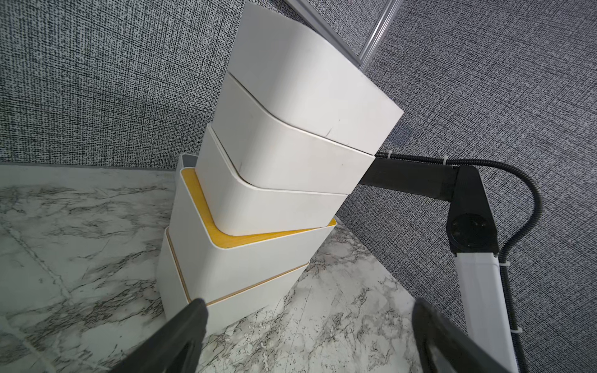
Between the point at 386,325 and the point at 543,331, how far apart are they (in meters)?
0.414

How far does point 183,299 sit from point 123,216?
0.797ft

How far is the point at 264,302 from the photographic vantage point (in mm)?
358

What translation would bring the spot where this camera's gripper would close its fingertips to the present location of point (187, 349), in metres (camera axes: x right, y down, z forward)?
(-0.047, 0.009, -0.013)

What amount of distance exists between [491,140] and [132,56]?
34.16 inches

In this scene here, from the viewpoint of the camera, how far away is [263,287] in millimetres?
311

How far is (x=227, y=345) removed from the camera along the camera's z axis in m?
0.303

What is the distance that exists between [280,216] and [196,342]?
0.151 metres

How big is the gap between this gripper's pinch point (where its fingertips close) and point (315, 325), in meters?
0.360

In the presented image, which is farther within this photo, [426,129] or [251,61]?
[426,129]

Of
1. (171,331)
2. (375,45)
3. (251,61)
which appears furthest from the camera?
(375,45)

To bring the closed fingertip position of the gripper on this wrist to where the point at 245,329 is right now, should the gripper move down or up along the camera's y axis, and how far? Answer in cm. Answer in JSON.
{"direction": "down", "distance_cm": 15.7}

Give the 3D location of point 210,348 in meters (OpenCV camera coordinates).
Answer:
(-0.133, 0.206, 0.289)

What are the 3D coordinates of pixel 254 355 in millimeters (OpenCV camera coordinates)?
(-75, 231, 311)

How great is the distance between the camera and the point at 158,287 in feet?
1.034

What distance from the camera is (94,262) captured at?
11.79 inches

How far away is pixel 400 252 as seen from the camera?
2.392ft

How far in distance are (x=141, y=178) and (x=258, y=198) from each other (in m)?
0.416

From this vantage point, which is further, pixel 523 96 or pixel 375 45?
pixel 375 45

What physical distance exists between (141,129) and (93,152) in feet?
0.320

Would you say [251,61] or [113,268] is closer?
[251,61]

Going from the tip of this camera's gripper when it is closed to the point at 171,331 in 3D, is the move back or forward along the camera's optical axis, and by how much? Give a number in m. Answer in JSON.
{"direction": "back", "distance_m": 0.023}

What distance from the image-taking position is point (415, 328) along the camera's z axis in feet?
0.293

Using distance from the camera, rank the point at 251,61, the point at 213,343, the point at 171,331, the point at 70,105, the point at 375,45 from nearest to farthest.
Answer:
the point at 171,331, the point at 251,61, the point at 213,343, the point at 70,105, the point at 375,45

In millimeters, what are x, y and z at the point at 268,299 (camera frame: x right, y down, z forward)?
(-63, 175, 357)

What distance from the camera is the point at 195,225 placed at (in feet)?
0.713

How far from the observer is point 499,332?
260mm
